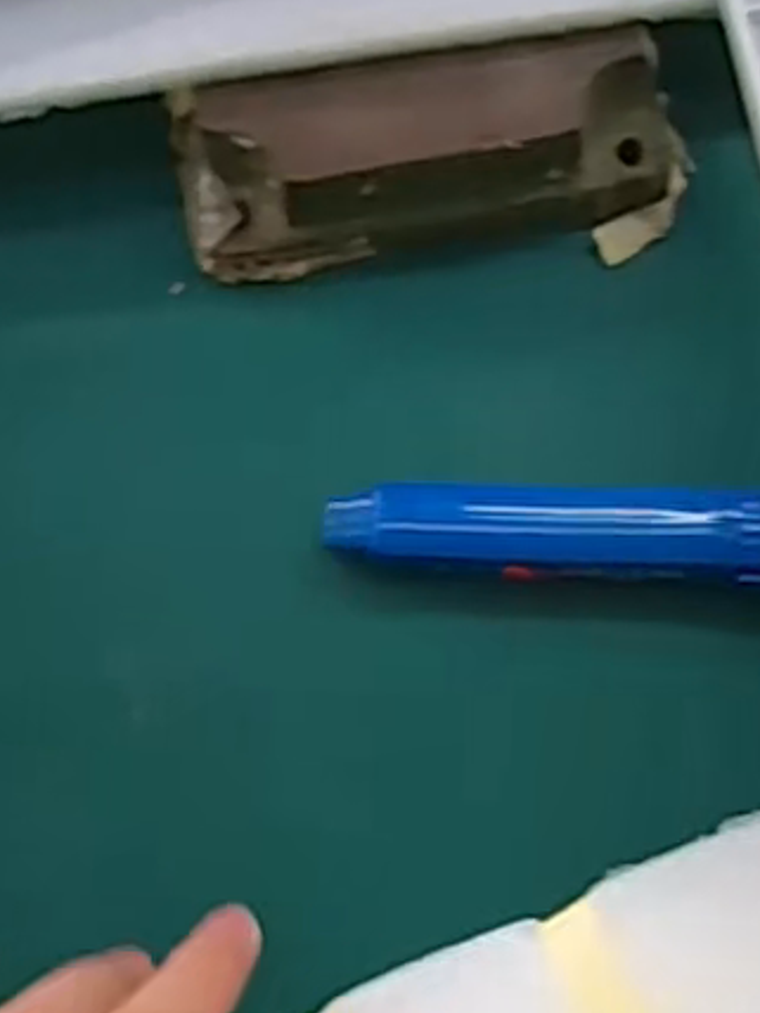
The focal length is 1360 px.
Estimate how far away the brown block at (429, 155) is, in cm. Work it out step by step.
Edge pixels: (181, 204), (681, 138)
Physical size ≈ 13.0 cm
Size in the image = √((681 − 181)² + (204 − 138)²) = 504 px
Depth = focal length × physical size / size in the image = 1360 × 13.0 / 504 = 35.1 cm
